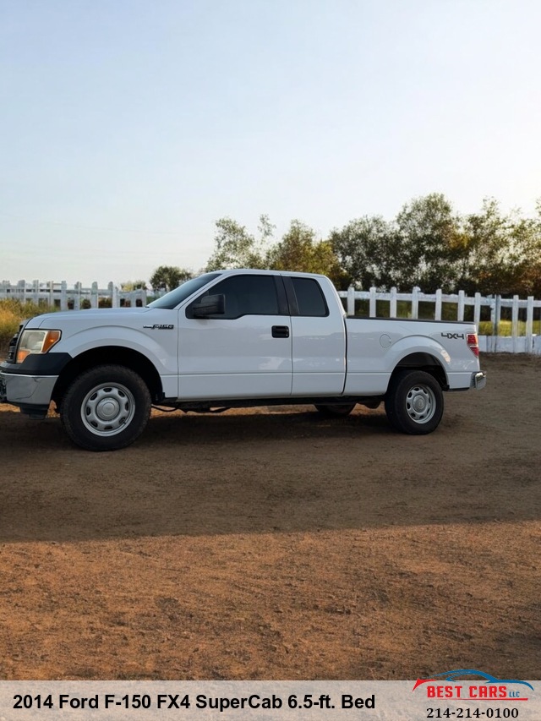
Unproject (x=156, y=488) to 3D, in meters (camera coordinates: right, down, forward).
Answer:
(-1.03, 1.16, 7.24)

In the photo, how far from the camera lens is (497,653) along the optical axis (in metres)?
3.80

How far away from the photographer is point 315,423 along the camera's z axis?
37.7 ft

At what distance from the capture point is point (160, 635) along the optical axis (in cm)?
395

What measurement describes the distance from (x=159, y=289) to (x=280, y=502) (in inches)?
691

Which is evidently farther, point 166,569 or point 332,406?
point 332,406

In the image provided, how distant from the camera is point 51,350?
8484 mm

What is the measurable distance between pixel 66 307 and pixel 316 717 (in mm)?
23206

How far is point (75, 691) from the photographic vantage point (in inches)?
132

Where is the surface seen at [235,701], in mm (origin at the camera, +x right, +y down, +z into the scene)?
(-145, 1412, 3314)

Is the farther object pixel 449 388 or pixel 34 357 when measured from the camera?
pixel 449 388

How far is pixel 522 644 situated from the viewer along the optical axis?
12.8 ft

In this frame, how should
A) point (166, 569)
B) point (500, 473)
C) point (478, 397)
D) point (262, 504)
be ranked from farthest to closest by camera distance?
point (478, 397) > point (500, 473) > point (262, 504) > point (166, 569)

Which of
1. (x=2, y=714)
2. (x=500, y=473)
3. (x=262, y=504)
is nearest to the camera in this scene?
(x=2, y=714)

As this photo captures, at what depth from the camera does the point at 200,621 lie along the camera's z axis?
4.13m

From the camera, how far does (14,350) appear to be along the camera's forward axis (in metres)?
8.87

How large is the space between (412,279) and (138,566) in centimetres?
5147

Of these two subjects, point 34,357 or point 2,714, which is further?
point 34,357

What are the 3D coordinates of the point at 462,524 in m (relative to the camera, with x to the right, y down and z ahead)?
(1.47, 1.26, 6.14)

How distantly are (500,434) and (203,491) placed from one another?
5.20 m

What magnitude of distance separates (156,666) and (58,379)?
5488 millimetres

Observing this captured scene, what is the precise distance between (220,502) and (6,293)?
2586 cm

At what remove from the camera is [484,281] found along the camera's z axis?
168ft
